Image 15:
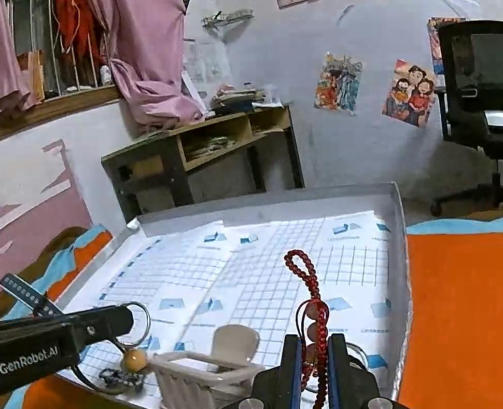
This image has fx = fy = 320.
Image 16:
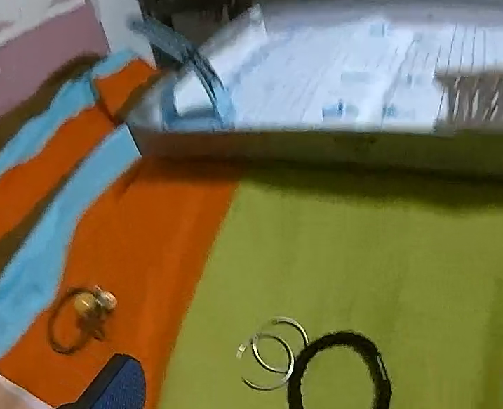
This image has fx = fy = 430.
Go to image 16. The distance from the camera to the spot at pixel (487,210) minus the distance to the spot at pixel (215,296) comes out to -0.03 meters.
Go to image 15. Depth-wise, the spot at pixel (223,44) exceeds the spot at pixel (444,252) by 1.82 meters.
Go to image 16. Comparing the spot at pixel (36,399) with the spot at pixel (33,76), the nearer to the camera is the spot at pixel (36,399).
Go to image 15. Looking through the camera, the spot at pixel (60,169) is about 1.02 meters away.
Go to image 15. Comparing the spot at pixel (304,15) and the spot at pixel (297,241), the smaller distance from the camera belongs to the spot at pixel (297,241).
